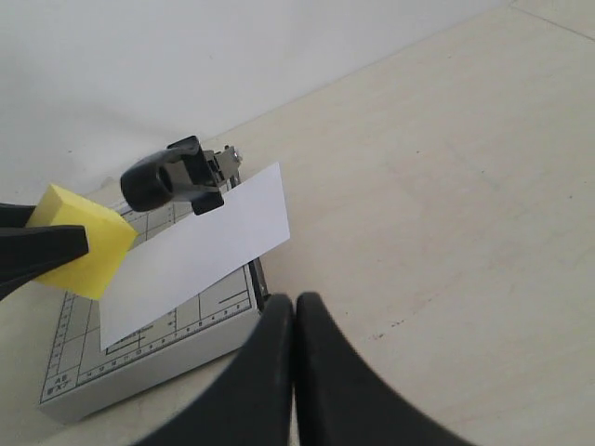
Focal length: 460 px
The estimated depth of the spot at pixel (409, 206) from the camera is 0.39 m.
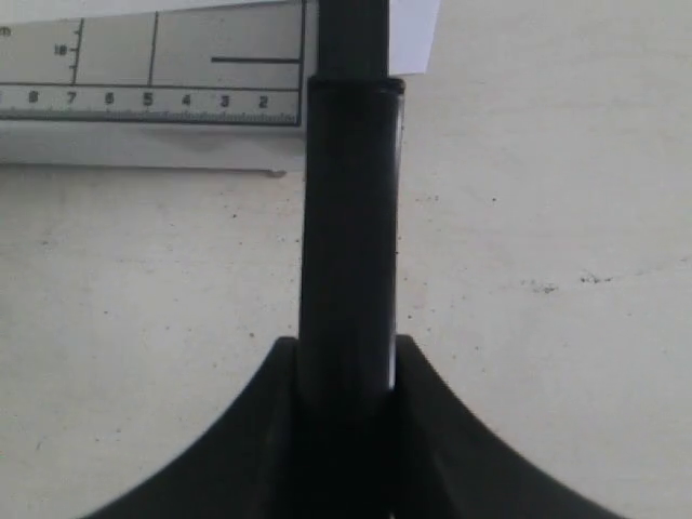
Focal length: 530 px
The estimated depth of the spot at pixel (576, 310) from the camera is 0.16 m.
